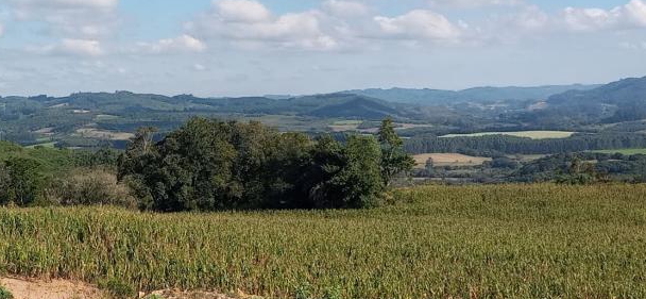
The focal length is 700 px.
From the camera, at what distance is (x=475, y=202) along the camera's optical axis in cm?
4247

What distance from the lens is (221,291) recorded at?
1581cm

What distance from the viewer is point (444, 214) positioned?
3951 cm

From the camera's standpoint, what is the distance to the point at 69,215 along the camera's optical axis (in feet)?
72.6

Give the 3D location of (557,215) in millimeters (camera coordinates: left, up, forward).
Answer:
(-11626, -3357, 38910)

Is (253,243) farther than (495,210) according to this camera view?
No

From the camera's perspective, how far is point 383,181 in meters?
47.6

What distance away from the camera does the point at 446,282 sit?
17670 millimetres

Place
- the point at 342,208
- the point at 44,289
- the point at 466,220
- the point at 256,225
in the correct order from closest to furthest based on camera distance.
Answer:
the point at 44,289, the point at 256,225, the point at 466,220, the point at 342,208

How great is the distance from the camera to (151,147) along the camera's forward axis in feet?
173

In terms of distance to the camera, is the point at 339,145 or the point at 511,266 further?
the point at 339,145

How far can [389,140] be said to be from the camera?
52485mm

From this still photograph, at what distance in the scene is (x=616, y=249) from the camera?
1009 inches

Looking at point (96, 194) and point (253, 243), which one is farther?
point (96, 194)

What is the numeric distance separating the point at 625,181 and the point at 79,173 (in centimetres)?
3970

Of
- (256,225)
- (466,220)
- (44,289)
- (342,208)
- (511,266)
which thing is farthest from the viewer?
(342,208)

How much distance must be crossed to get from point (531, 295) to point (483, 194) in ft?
93.4

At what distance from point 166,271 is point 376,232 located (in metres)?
12.1

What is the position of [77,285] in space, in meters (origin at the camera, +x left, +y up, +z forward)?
(5.75, -3.21, 15.65)

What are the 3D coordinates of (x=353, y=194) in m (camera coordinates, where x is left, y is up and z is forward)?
(-1.60, -2.72, 43.64)

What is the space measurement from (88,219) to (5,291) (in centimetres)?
981

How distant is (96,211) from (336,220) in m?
13.5

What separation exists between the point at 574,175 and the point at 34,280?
57.9m
